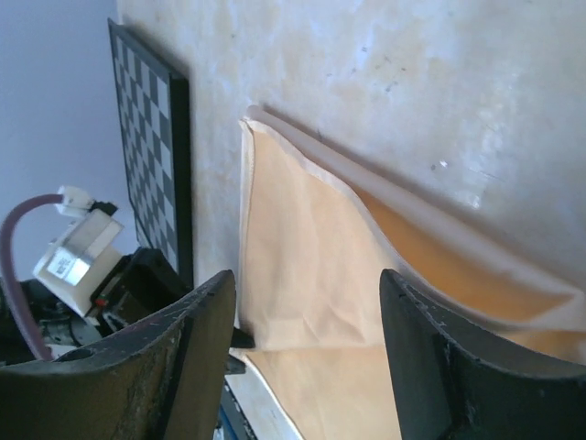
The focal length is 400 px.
[request] Please report the left/right offset of the cloth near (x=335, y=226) from the gripper. Report lengths in metres.
[reply] right: 0.014 metres
[request] How far ahead of the fingertips is the cloth, measured along the gripper's pointing direction (metres)?
[reply] 0.059 metres
